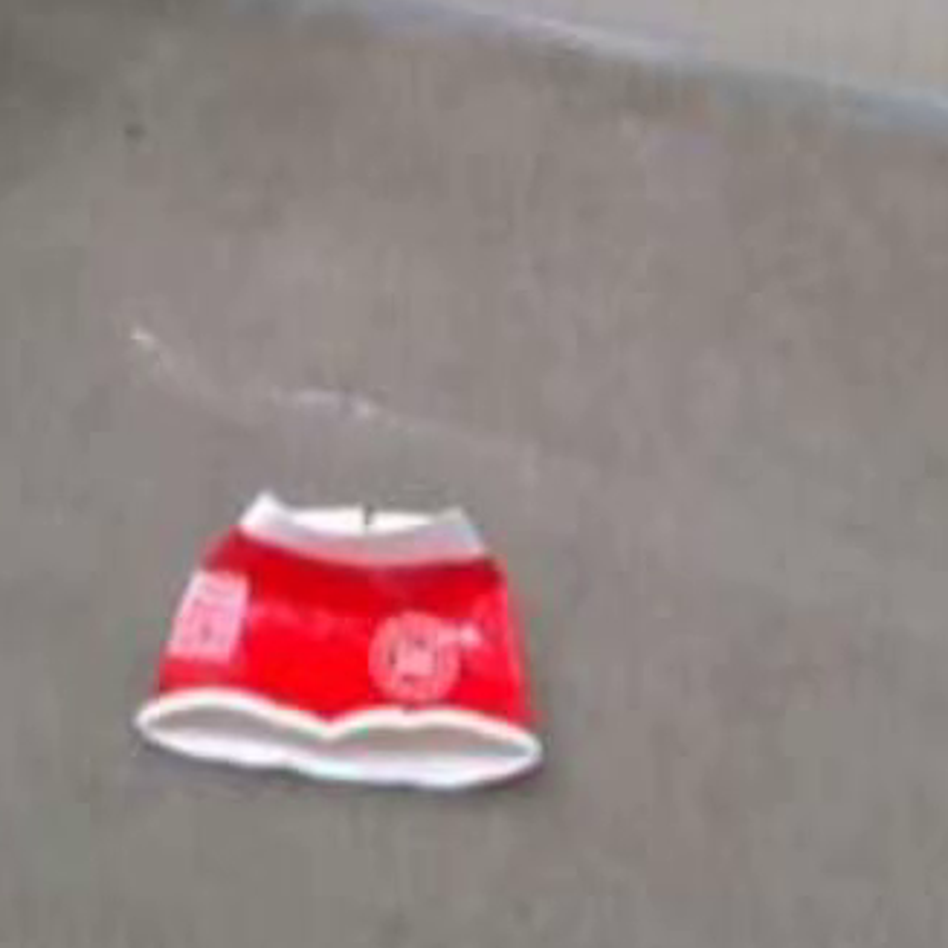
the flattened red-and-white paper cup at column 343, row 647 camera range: 62.3 centimeters
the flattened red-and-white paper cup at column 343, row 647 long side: 15.6 centimeters
